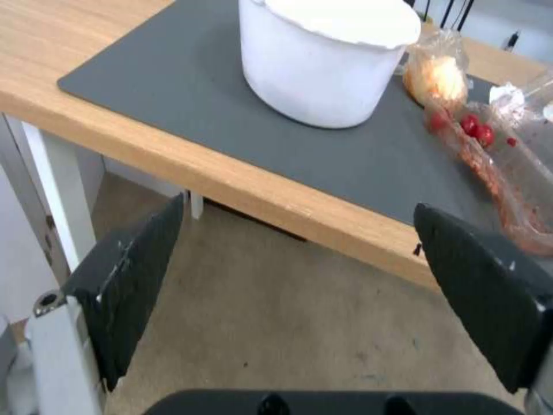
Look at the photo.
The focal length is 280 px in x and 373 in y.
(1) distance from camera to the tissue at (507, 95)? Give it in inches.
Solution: 15.8
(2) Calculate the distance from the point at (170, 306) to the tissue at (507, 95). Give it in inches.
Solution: 40.2
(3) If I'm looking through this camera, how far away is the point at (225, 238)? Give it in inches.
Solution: 47.6
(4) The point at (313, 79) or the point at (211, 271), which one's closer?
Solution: point at (313, 79)
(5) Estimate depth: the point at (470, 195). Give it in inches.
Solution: 12.3
